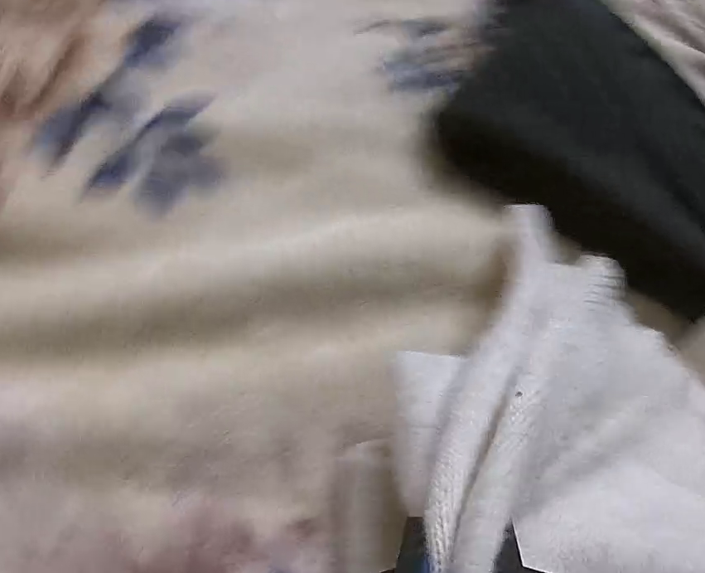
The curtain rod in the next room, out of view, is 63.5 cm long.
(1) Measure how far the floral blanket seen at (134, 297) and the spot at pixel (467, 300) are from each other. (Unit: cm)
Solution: approximately 12.3 cm
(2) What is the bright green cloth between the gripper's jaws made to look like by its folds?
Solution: The cloth at the gripper's jaws is white, not bright green, and its folds look like bunched-up ridges.
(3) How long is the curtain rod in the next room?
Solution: The curtain rod in the next room is 63.5 cm long.
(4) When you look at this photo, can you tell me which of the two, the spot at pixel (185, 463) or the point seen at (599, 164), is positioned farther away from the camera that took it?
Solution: the point seen at (599, 164)
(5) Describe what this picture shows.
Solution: A gripper at the bottom edge holds a bunched white cloth over a cream blanket with blue and pinkish floral patterns, with a dark fabric-like item at the upper right.
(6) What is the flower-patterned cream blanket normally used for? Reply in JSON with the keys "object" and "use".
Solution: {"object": "blanket", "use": "keeping a person warm, especially in bed"}
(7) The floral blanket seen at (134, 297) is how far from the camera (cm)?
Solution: approximately 14.5 cm
